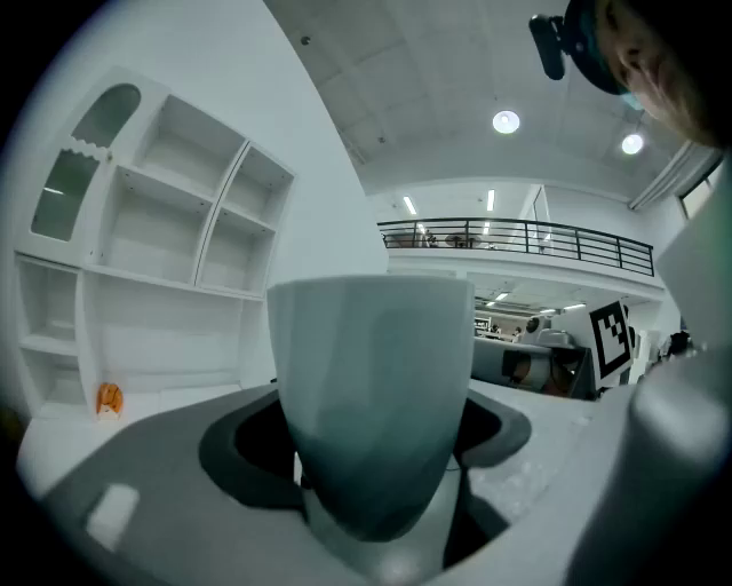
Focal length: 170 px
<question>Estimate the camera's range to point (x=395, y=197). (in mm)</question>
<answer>~4300 millimeters.</answer>
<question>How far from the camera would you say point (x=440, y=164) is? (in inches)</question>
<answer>~125.2 inches.</answer>
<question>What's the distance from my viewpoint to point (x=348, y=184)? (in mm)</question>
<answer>~1414 millimeters.</answer>
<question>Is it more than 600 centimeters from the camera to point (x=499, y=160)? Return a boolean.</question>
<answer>False</answer>
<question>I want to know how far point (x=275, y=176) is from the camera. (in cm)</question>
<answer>~70.5 centimeters.</answer>
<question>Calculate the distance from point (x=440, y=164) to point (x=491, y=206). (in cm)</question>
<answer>~193.9 centimeters.</answer>
